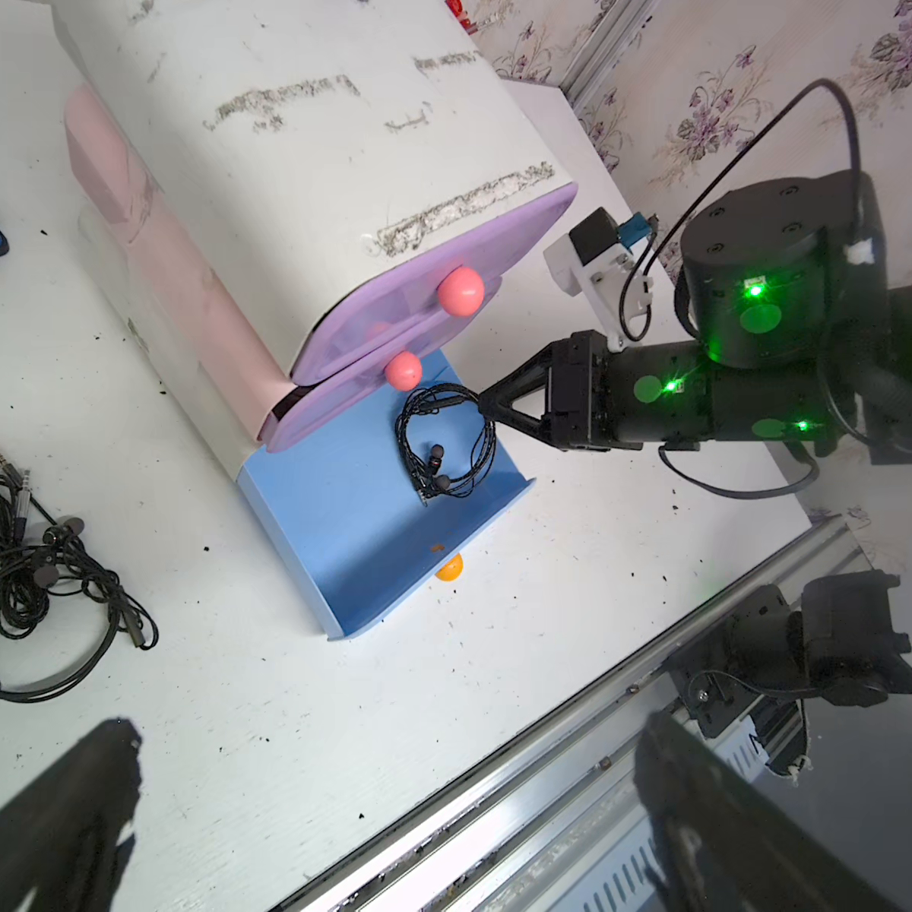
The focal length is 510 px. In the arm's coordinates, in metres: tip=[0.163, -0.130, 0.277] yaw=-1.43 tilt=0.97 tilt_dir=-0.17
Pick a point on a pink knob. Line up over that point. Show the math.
Pink knob: at (460, 289)
Where the gripper would land: (212, 715)
Offset right in the picture ≈ 0.070 m
Offset up in the picture ≈ 0.178 m
Picture right, in the arm's axes = (cos(yaw), sin(yaw)) = (cos(-1.43), sin(-1.43)) = (0.140, -0.990)
Picture up, in the arm's axes = (-sin(yaw), cos(yaw)) = (0.990, 0.140)
Move = offset right × picture right + offset up × picture up = 0.070 × (0.140, -0.990) + 0.178 × (0.990, 0.140) = (0.186, -0.044) m
Target = tip + move = (0.163, -0.130) + (0.186, -0.044) = (0.349, -0.174) m
Length of the move = √(0.186² + (-0.044)²) = 0.191 m
Lined up already (within 0.02 m)? 0.191 ≥ 0.02, so no
